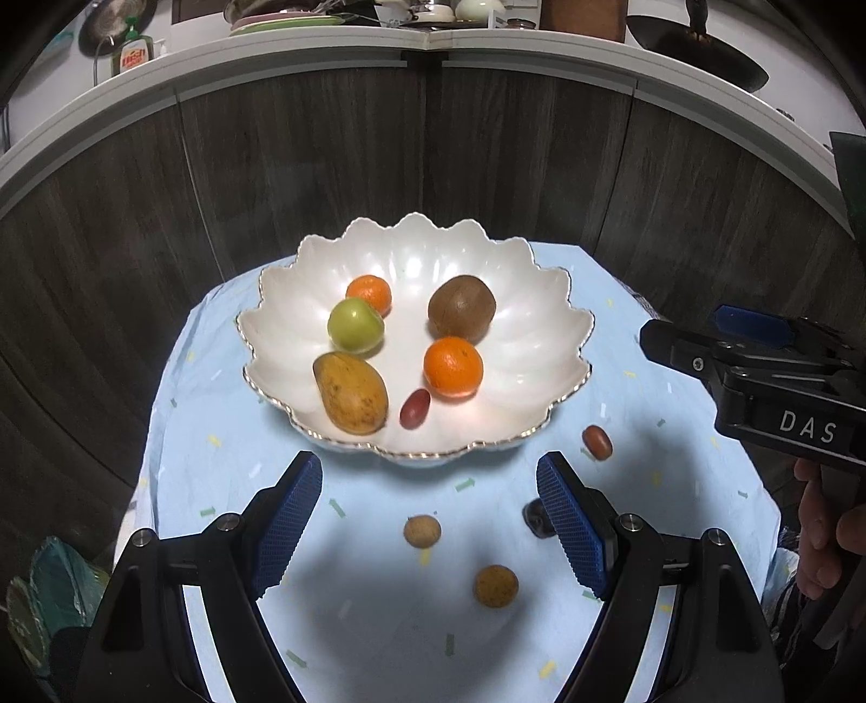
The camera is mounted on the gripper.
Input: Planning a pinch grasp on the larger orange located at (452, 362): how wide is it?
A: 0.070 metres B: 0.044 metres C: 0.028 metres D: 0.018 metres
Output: B
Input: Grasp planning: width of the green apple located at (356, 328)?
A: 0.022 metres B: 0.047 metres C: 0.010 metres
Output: B
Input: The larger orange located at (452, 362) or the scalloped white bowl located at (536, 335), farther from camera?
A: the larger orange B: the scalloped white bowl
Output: B
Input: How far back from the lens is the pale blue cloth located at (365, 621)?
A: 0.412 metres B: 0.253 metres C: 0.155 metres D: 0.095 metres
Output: C
